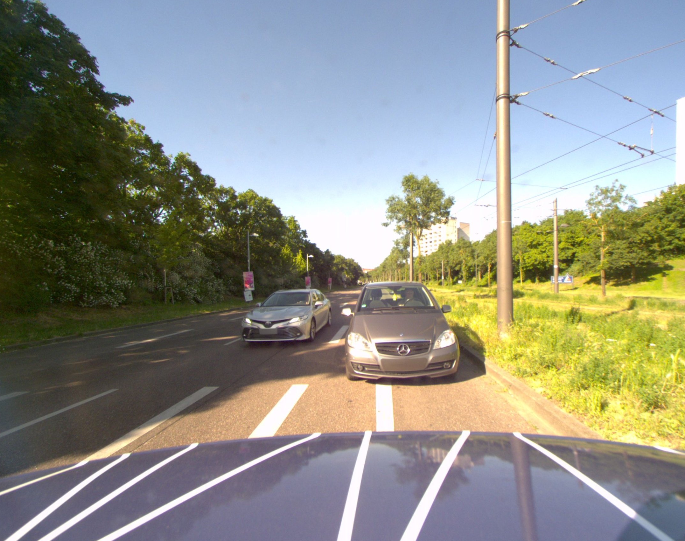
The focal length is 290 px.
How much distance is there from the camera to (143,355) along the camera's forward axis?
26.4ft

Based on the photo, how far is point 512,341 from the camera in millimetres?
5446

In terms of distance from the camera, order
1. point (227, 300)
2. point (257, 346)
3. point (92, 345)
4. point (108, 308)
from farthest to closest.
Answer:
point (227, 300) > point (108, 308) > point (92, 345) > point (257, 346)

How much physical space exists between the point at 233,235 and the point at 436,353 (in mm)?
35096

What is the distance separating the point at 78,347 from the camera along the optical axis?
31.8 ft

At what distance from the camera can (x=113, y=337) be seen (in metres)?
11.5

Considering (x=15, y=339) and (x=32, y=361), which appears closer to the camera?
(x=32, y=361)

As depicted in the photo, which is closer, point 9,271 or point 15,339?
point 15,339

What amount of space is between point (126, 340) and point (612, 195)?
27096mm

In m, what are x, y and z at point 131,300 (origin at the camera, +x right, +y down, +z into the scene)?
(-11.82, 1.73, 17.59)

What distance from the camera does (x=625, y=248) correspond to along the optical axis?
2960cm

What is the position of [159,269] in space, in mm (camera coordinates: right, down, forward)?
(-12798, 27, 21914)

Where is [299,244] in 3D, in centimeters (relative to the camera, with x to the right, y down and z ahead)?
(-868, -542, 6237)

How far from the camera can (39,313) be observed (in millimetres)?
12904

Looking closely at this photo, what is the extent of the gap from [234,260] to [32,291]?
19.7 meters

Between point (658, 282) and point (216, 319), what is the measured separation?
146ft

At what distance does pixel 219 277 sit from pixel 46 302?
52.8 feet

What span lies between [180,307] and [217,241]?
11.1 metres

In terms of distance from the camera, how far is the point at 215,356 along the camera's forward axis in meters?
7.45

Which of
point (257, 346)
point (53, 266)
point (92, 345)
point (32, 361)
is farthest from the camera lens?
point (53, 266)

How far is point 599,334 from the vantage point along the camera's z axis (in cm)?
588

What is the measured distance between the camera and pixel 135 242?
2114 centimetres

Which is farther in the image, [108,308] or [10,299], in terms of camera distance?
[108,308]
